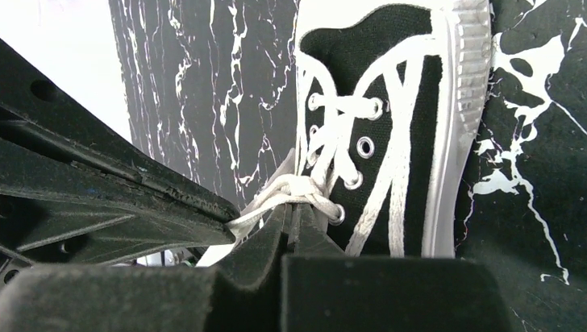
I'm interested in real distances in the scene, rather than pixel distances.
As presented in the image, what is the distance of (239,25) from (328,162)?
184 millimetres

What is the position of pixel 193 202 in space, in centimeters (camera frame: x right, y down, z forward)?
(-3.7, 1.4, 13.1)

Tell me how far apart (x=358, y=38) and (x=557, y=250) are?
4.69 inches

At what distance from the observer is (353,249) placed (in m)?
0.132

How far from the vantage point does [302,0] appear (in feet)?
0.552

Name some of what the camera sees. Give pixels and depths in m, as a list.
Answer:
- knot (305, 188): 0.144 m

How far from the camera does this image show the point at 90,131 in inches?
4.89

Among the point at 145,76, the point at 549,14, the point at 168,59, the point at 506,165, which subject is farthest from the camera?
the point at 145,76

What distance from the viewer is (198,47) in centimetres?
34.9

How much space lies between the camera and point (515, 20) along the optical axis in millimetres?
130

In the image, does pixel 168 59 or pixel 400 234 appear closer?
pixel 400 234

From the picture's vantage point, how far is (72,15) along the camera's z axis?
1.891 feet

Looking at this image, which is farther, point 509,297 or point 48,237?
point 509,297

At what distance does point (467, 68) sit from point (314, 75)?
6.6cm

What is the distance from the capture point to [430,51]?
0.121 m

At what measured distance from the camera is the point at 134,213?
0.129m

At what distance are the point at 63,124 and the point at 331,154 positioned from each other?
0.097m

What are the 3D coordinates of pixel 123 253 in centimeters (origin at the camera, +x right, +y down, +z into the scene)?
(-7.0, 3.6, 14.8)
